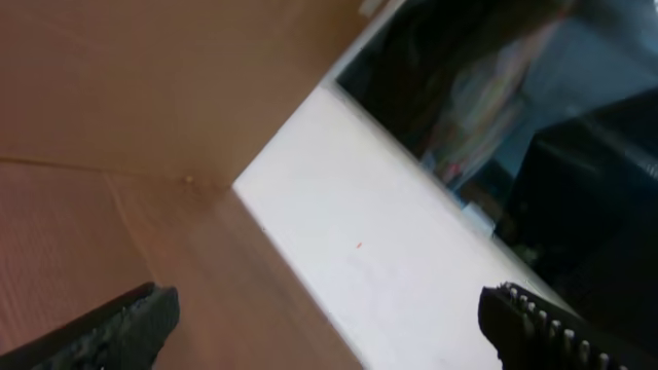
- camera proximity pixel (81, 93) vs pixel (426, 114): Pixel (81, 93).
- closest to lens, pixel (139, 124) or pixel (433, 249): Pixel (139, 124).
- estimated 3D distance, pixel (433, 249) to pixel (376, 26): 52.5 cm.
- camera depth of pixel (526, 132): 79.3 cm.
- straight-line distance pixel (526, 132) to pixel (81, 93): 88.2 cm.
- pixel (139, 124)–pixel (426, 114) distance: 64.8 cm.
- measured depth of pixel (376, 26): 78.3 cm.
